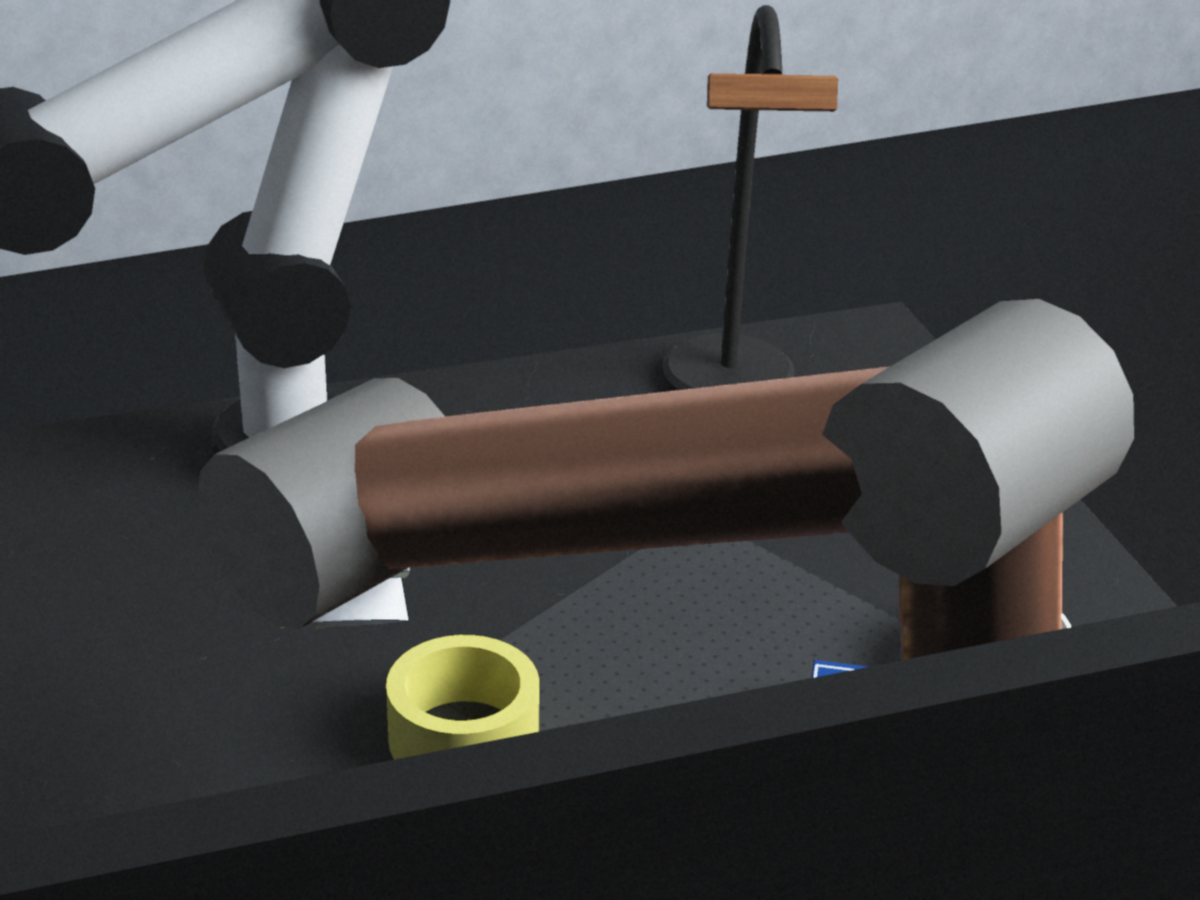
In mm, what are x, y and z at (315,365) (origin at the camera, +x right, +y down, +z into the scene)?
(-220, -65, 1577)

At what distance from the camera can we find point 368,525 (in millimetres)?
893

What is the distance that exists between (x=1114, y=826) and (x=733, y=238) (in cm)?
110.6

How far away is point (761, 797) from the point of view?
0.555m

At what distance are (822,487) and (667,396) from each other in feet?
0.273

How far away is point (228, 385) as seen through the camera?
3.401 m

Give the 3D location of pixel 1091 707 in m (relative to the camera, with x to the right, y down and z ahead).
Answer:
(0.139, 0.073, 0.578)

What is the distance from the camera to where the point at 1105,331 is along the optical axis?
363.1 centimetres

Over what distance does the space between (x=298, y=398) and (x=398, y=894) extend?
1.075 m

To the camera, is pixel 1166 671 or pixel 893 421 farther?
pixel 893 421

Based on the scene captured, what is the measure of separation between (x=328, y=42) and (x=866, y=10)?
2827 millimetres

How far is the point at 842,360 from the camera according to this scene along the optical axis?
1800 mm

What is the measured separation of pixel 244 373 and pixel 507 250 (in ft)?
7.463

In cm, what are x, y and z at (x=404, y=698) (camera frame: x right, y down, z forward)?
(-12.7, 16.2, 132.9)

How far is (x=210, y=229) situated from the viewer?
3802 millimetres

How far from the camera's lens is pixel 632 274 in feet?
12.339

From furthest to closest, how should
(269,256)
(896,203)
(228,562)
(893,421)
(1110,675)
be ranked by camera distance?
1. (896,203)
2. (269,256)
3. (228,562)
4. (893,421)
5. (1110,675)

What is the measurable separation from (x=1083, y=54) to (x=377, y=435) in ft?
12.315

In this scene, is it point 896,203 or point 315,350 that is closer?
point 315,350

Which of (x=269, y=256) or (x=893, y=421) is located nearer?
(x=893, y=421)

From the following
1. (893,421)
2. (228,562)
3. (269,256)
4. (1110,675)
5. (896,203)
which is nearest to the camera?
(1110,675)

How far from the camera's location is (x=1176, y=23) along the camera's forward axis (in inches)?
174.62

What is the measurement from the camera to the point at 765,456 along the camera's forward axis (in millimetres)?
813
